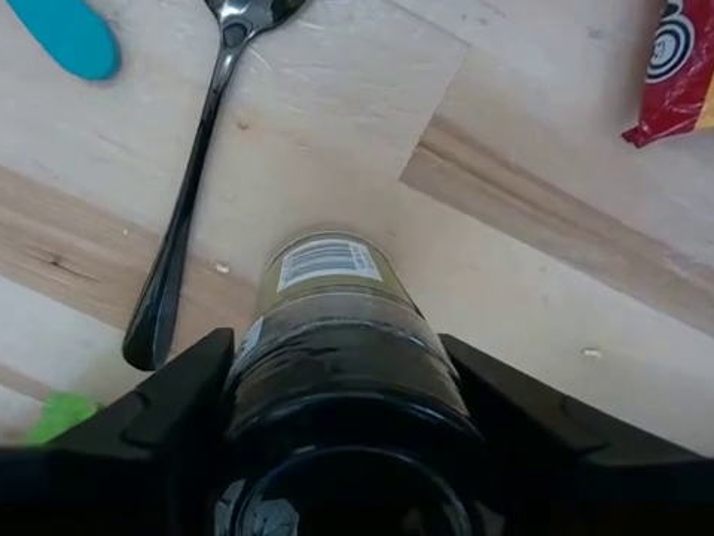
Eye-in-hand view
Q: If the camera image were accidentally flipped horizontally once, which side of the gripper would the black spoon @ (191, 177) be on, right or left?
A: right
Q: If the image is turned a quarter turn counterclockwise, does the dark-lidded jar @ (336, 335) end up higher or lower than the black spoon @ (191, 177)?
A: higher
